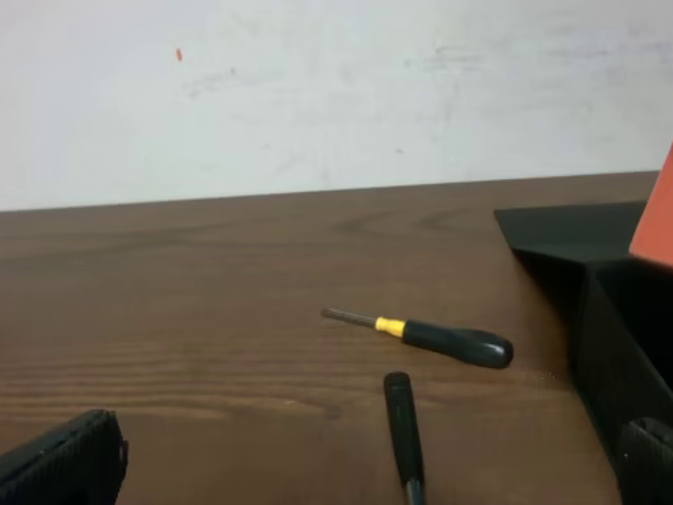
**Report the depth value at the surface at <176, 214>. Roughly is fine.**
61 cm.

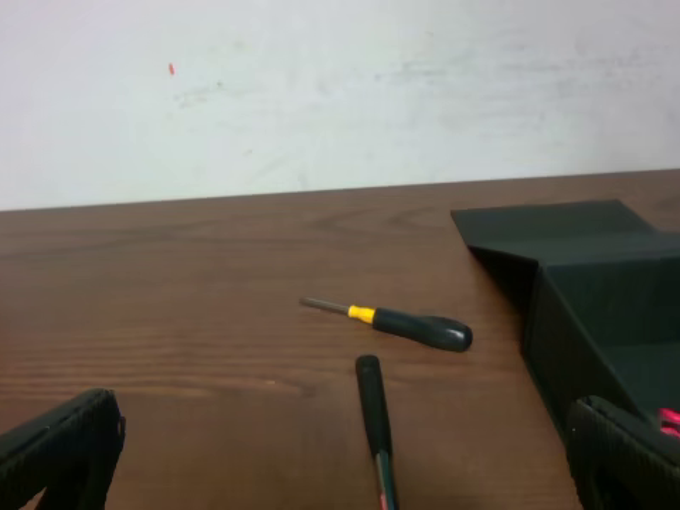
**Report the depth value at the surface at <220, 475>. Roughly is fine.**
27 cm.

